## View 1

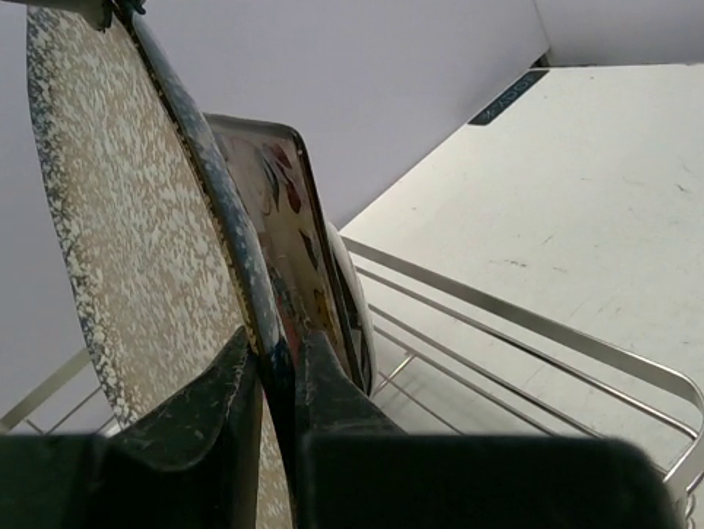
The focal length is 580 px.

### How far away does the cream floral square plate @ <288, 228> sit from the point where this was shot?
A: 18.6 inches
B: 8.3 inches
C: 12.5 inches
C

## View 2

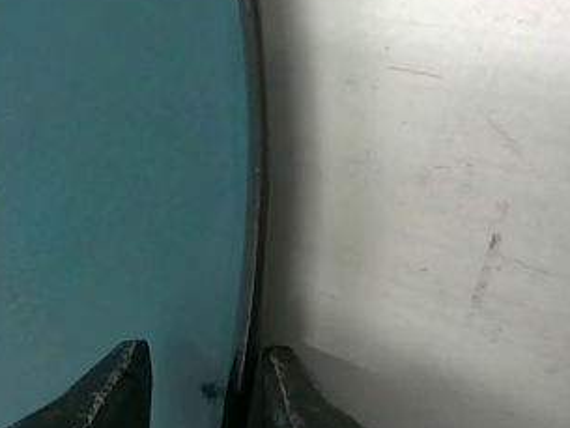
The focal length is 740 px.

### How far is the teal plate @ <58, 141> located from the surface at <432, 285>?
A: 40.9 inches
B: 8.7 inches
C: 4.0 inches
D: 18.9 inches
C

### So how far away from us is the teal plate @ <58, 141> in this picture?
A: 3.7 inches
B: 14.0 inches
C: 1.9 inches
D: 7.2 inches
D

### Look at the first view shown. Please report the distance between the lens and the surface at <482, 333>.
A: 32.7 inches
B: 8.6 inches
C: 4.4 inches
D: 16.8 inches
D

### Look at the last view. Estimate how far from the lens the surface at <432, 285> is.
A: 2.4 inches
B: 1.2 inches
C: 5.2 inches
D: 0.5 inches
C

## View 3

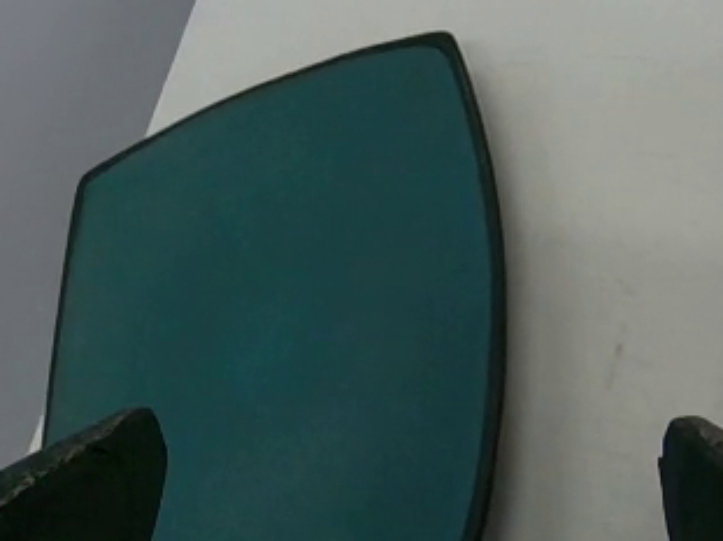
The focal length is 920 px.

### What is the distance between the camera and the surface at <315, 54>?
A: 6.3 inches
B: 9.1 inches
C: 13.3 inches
C

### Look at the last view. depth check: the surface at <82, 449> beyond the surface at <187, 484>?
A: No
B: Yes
A

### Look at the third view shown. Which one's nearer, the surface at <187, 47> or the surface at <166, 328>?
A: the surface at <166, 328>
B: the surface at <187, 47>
A

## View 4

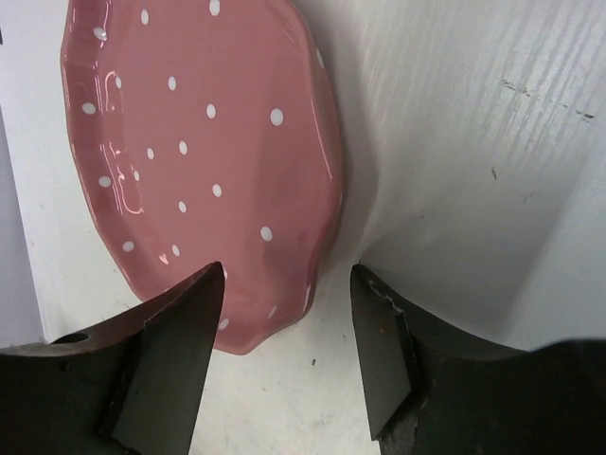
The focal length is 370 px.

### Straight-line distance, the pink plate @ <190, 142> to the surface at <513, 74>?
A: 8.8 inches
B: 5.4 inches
B

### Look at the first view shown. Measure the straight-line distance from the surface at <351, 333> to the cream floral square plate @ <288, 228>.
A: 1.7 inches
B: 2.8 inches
B

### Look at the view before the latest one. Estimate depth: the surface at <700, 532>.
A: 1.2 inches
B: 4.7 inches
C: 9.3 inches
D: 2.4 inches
B

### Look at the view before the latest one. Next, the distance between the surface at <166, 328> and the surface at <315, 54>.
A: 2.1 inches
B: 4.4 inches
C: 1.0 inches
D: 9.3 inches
B

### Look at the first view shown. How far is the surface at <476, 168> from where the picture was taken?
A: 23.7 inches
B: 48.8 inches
A

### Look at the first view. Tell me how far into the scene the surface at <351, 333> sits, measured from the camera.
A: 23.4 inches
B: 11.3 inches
B

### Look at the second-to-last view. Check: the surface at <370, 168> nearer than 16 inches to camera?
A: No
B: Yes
B

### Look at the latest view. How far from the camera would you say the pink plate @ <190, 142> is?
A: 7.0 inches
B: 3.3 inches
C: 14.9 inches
A

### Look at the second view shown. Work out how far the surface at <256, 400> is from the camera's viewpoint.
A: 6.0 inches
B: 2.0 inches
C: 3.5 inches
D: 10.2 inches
A

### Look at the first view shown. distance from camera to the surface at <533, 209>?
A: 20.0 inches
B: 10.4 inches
A

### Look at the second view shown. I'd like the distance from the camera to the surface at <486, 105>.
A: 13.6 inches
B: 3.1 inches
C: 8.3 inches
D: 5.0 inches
D

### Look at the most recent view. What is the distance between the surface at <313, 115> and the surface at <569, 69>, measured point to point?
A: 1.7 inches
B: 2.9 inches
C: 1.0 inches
B

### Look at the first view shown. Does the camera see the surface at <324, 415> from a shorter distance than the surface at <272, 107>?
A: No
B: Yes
B

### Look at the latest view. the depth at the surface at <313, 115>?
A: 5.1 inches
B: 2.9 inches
A

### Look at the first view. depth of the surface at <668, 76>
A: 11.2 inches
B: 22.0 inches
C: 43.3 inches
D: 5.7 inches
B

